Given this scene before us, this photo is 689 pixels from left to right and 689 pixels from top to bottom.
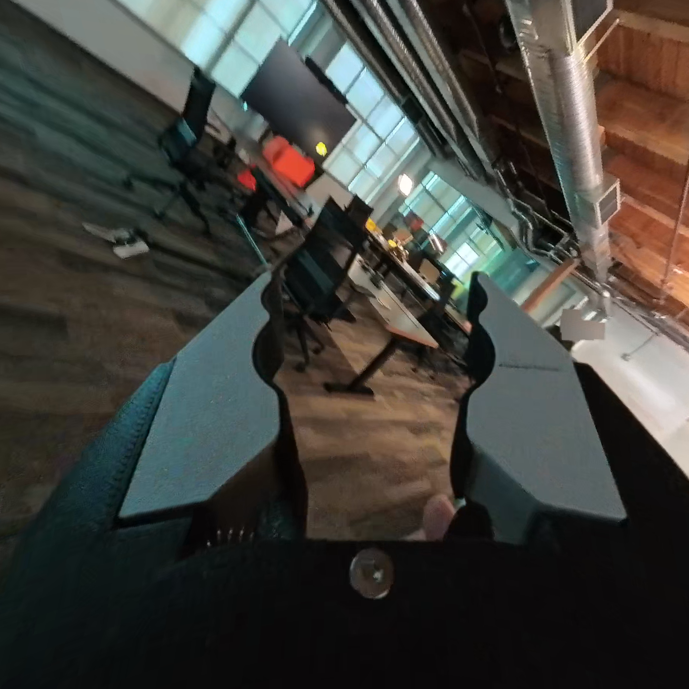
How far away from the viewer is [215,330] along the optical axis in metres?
0.105

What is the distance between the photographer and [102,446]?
0.256ft

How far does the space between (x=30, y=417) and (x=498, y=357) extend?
158.1cm

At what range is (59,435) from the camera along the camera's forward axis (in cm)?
132.4

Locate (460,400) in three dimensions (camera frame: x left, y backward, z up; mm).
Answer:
(-1468, -4708, -644)

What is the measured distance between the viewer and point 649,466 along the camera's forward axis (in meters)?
0.065

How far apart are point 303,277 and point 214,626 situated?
249.3 centimetres

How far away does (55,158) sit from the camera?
255.5 cm

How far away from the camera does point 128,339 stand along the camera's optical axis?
1.815 m

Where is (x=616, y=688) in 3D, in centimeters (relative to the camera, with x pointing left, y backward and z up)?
(-2.9, -4.2, -3.6)

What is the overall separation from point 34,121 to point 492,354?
12.434 ft

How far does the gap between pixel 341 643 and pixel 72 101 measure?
4778 mm

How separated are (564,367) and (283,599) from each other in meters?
0.073

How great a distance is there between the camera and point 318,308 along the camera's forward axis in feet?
7.740

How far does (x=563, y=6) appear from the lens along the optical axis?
177.7cm

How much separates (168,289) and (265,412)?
2.460 m

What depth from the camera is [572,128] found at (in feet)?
9.250

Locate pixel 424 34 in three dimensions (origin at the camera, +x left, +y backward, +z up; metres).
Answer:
(-0.938, -3.973, 3.577)
